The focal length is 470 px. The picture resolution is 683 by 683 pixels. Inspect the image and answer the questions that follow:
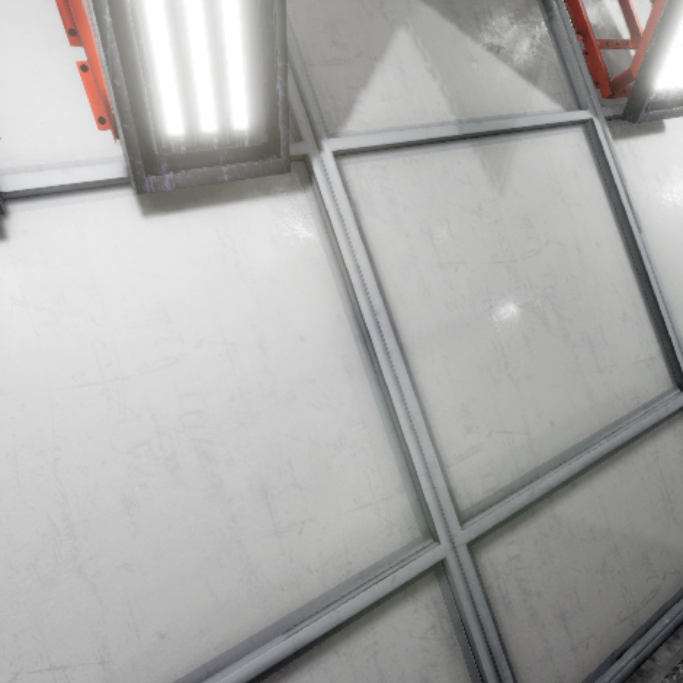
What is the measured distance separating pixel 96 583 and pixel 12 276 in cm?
107

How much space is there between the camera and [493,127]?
252 centimetres

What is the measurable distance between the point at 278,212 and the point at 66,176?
0.79 metres

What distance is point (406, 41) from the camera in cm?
244

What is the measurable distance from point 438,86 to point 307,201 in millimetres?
1088

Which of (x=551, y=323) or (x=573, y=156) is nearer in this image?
(x=551, y=323)

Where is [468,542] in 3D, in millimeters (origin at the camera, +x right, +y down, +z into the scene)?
(590, 928, 2147)

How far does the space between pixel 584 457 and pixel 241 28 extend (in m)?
2.49

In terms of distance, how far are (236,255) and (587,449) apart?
6.82ft

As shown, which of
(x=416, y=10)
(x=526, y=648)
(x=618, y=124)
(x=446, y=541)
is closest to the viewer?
(x=446, y=541)

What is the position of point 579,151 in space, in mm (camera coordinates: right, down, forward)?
(1490, -1190, 2858)

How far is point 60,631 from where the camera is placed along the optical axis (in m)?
1.53

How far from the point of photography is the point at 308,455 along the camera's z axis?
1.92m

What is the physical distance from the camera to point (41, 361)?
63.4 inches

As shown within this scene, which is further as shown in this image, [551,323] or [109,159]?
[551,323]

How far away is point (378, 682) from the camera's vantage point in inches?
74.5

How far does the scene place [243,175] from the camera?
182 centimetres

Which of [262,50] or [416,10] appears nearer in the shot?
[262,50]

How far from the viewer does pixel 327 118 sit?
7.18 feet

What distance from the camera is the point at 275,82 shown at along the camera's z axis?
5.59 feet

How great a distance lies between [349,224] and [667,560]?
2.61 metres

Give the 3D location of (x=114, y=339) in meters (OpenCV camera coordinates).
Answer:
(-0.82, -0.01, 1.71)

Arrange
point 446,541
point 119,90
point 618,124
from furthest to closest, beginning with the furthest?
1. point 618,124
2. point 446,541
3. point 119,90
